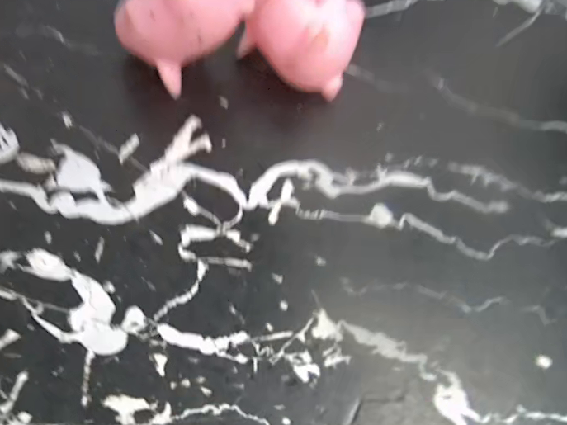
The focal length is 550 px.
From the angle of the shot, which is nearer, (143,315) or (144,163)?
(143,315)

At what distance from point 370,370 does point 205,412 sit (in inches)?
1.90

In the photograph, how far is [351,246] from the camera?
17.9 centimetres

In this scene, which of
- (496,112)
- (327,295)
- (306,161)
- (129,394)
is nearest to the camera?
(129,394)

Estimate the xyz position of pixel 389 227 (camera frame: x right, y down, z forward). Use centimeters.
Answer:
(3.2, 0.6, 18.4)

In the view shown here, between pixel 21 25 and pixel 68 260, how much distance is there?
0.314ft

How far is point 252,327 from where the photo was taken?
16.0cm

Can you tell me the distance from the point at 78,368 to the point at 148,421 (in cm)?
2.5

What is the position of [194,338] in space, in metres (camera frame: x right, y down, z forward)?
(-0.026, 0.034, 0.155)

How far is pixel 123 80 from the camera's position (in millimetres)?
198

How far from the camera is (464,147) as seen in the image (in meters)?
0.205

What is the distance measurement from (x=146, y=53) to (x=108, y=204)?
5.1cm

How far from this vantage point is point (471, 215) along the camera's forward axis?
7.53 inches

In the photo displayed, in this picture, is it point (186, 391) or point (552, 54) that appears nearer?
point (186, 391)

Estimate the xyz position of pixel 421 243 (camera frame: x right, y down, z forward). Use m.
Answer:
(0.041, 0.010, 0.183)

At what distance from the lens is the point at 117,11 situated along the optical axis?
0.639ft

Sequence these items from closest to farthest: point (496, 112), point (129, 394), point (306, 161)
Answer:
1. point (129, 394)
2. point (306, 161)
3. point (496, 112)

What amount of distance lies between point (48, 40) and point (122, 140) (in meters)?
0.051

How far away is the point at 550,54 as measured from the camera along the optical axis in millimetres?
232

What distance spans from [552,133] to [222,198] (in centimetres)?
11.6

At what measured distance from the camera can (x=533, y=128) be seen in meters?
0.213

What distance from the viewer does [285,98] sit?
0.204m

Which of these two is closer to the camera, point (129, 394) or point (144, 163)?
point (129, 394)
